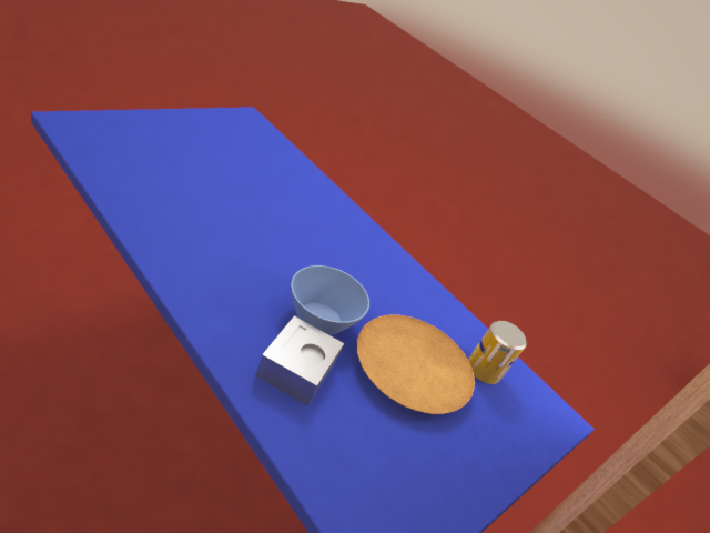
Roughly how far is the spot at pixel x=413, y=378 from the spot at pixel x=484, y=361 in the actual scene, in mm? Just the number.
147
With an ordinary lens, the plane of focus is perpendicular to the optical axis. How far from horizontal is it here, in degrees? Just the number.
55
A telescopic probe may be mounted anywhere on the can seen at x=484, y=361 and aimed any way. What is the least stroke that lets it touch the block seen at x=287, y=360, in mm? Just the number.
282
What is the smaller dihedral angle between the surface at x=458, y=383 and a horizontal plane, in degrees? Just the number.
23
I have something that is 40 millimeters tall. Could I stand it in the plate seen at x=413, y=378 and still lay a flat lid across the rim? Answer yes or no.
No.
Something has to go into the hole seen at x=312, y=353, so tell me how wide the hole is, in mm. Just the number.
43
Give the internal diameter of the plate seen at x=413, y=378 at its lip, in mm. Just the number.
232
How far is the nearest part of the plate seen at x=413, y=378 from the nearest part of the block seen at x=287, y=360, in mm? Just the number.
36
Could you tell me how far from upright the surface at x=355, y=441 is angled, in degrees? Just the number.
90
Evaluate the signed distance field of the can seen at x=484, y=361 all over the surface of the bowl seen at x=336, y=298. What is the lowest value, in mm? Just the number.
232
